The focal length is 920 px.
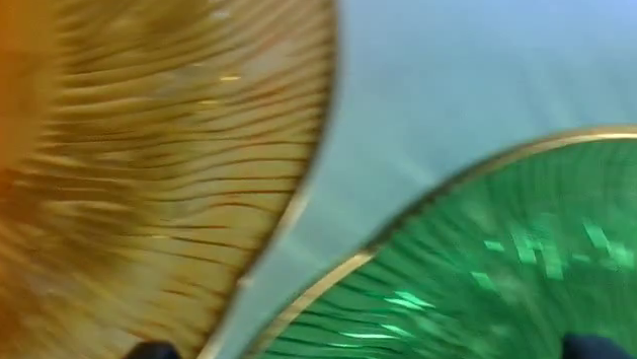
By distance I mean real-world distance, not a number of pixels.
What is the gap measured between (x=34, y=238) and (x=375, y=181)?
87 mm

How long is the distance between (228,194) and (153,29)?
4.5 cm

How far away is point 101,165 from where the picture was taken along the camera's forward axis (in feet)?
0.755

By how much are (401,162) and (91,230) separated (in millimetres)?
82

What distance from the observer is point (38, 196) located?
229 mm

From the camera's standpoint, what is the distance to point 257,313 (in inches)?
9.13

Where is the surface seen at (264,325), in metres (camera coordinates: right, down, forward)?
(-0.013, 0.036, 0.231)

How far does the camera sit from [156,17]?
0.228m

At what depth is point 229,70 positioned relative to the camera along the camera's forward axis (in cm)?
23.1

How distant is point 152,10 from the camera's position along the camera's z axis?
22.8cm

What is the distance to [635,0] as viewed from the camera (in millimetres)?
249

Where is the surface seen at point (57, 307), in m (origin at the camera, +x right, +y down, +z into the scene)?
(-0.064, 0.032, 0.229)

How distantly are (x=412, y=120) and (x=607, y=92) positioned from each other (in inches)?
2.14

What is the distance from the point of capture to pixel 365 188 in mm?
243

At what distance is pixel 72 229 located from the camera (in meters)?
0.230

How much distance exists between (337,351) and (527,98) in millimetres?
85

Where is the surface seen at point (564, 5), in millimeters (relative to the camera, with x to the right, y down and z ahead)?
(67, -47, 248)

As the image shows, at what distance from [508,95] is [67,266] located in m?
0.123
